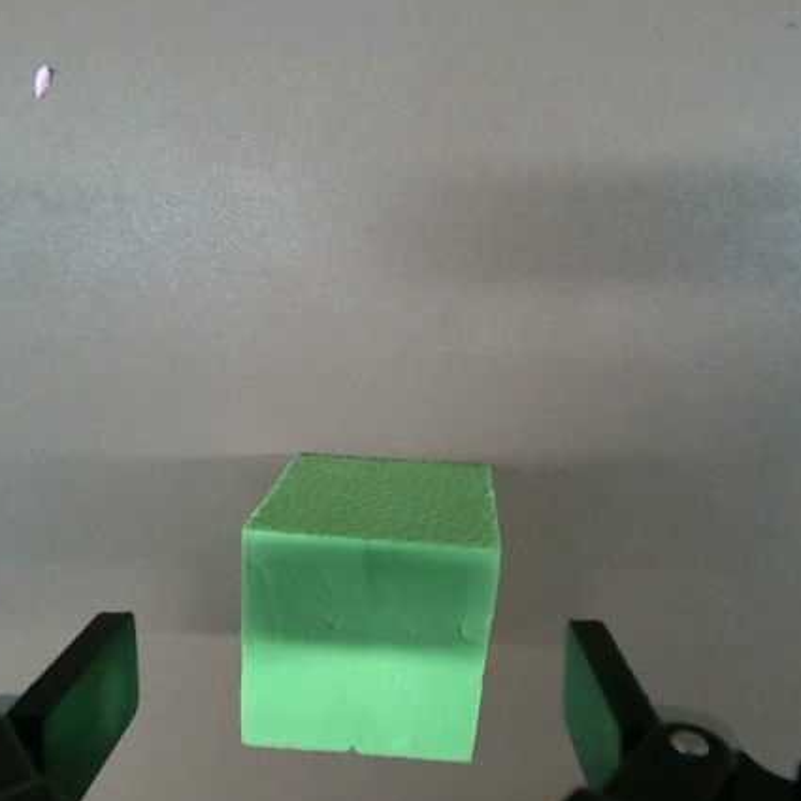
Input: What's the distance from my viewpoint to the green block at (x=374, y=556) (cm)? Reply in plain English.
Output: It's about 17.2 cm away.
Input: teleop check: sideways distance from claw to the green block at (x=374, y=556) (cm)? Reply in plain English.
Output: It's 0.5 cm right.
